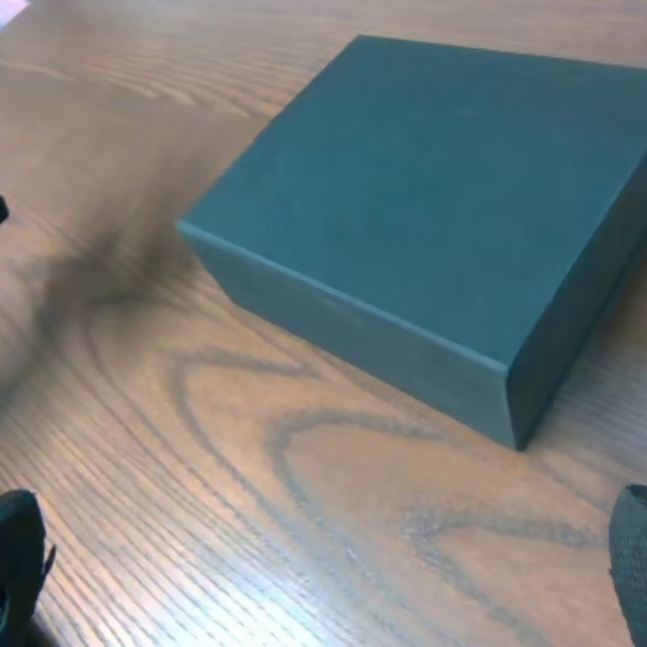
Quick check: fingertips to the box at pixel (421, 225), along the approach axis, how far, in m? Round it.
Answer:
0.19 m
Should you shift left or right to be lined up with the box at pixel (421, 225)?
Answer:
right
